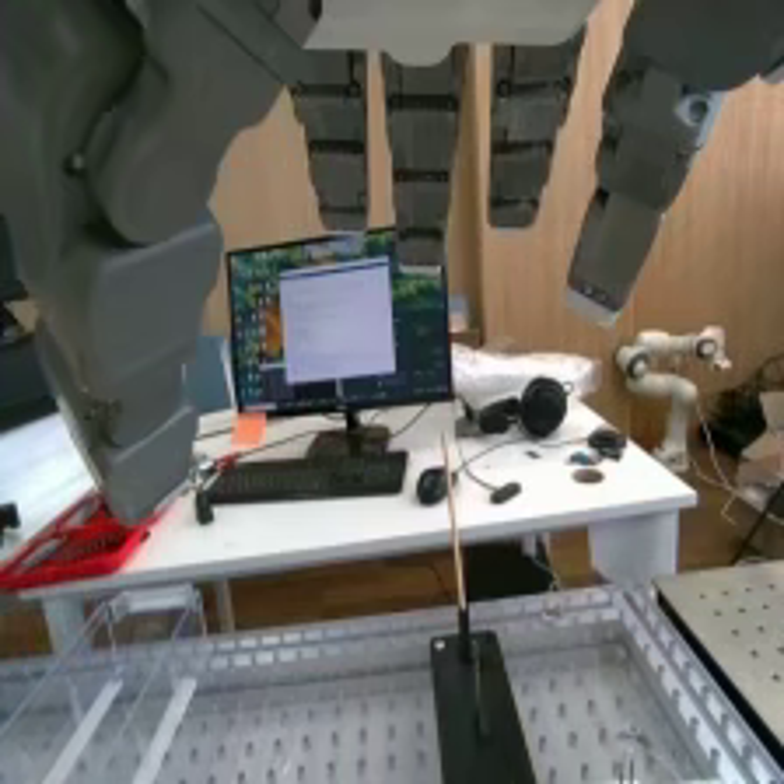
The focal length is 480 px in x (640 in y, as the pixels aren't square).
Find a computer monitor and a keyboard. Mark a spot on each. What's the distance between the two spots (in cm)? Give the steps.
Computer monitor: at (323, 323), depth ≈ 116.1 cm
Keyboard: at (362, 474), depth ≈ 102.1 cm
Gap across the image ≈ 27.6 cm
Depth gap = 116.1 - 102.1 = 14.0 cm
Straight-line distance = √(gap across the image² + depth gap²) = √(27.6² + 14.0²) = 30.9 cm
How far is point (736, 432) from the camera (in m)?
2.742
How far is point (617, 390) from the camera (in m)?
2.735
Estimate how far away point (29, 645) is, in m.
1.935
